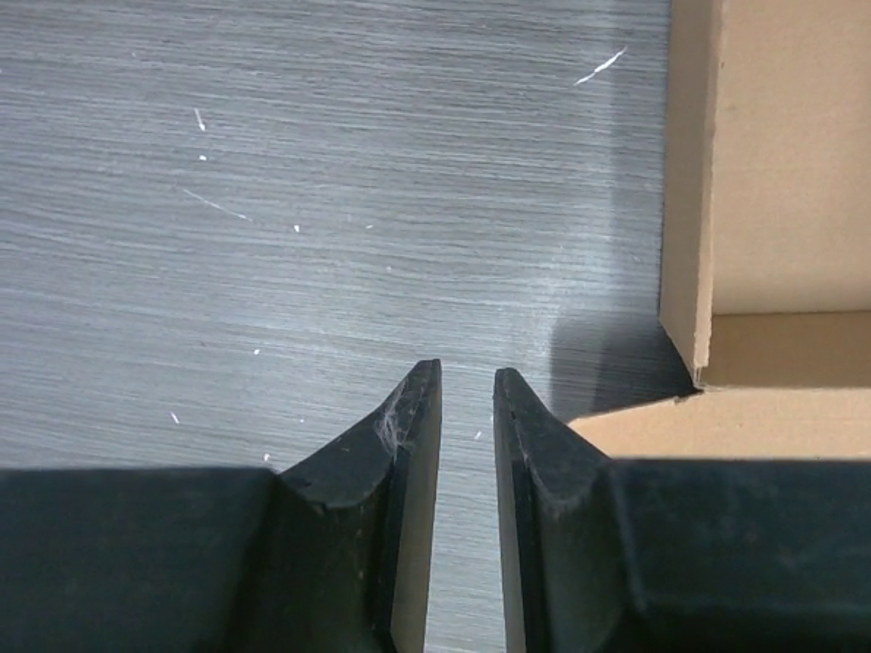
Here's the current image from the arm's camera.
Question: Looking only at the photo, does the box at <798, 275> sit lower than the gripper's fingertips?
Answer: No.

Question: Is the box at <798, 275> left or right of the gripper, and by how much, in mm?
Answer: Around 155 millimeters to the right.

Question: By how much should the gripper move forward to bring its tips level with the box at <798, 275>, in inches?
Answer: 3.8 inches from the fingertips.

